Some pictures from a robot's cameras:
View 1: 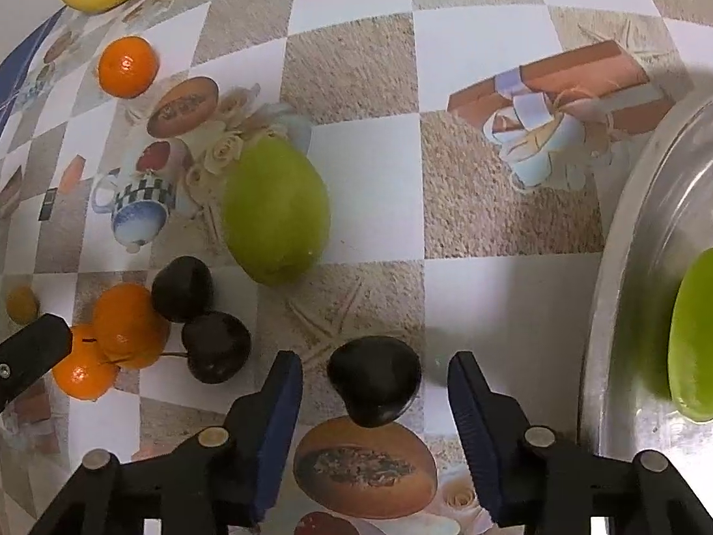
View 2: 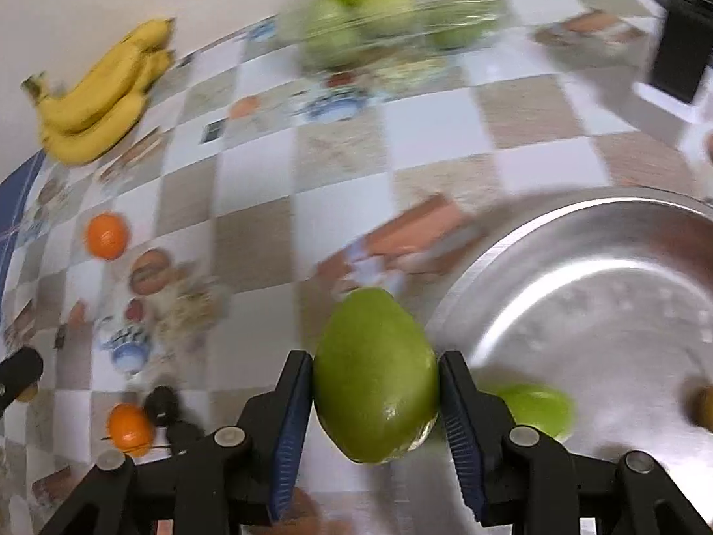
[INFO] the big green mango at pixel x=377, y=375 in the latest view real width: 3.4 cm.
